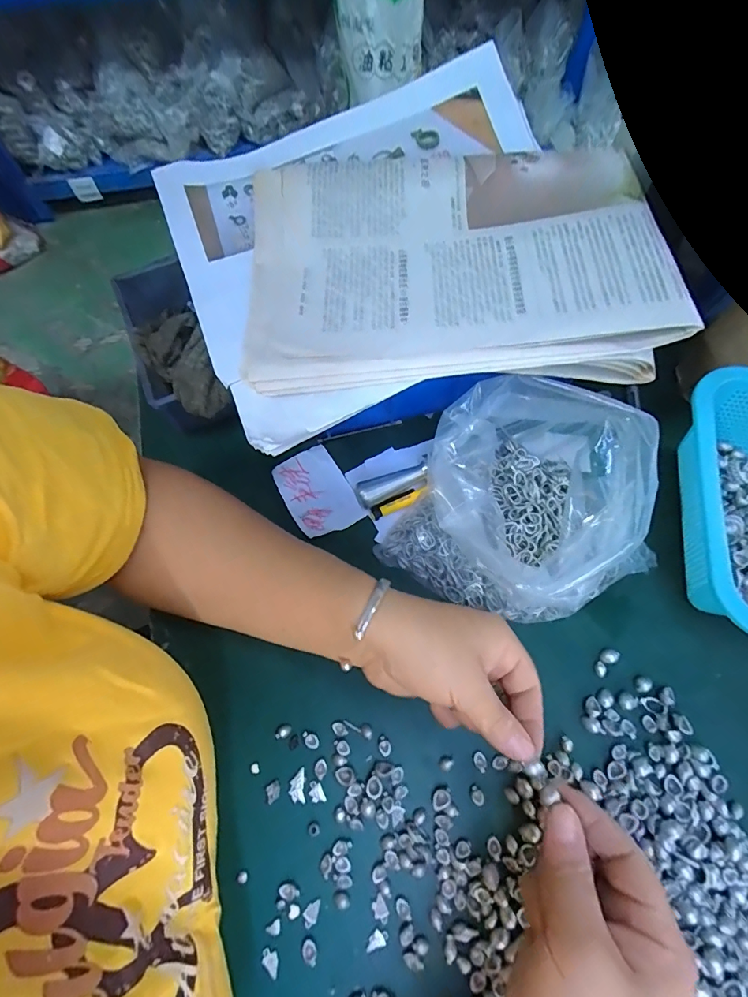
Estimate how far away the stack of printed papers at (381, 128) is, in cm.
31.5
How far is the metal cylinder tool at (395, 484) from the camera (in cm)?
35.2
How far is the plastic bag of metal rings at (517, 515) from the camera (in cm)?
30.8
